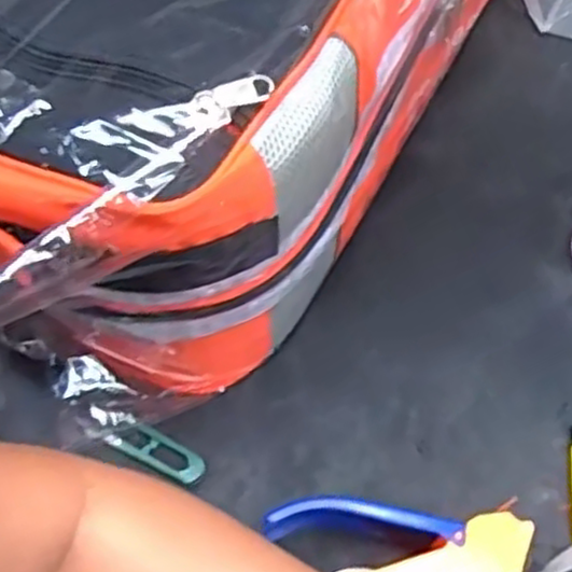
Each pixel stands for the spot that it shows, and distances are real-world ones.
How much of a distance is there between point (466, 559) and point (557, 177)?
0.33 meters

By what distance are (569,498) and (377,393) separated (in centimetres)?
13.9

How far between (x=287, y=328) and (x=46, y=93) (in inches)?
9.26

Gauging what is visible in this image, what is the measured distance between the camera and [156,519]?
332 mm

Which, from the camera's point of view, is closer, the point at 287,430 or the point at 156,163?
the point at 156,163

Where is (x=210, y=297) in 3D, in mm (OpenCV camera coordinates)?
(-41, 6, 434)

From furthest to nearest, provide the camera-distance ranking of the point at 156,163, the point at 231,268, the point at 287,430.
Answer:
the point at 287,430, the point at 231,268, the point at 156,163

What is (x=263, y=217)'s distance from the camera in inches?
15.34

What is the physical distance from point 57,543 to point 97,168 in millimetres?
159

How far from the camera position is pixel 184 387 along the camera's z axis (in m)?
0.53

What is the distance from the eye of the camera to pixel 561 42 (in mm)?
694

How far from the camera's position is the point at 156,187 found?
35.0 cm

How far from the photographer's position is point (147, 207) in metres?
0.35

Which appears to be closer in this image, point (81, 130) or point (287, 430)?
point (81, 130)

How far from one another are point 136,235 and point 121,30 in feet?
0.40

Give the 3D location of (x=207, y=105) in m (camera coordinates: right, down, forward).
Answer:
(-0.038, -0.088, 0.371)

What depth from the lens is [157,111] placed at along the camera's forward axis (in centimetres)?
37.2

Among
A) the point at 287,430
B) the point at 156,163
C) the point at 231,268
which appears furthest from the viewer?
the point at 287,430

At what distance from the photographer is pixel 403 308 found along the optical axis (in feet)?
1.92

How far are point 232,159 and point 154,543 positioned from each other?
0.551 feet

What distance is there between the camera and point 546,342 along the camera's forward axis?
55.8cm

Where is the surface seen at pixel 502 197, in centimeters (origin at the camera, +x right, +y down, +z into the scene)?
(17.6, -7.3, 62.4)
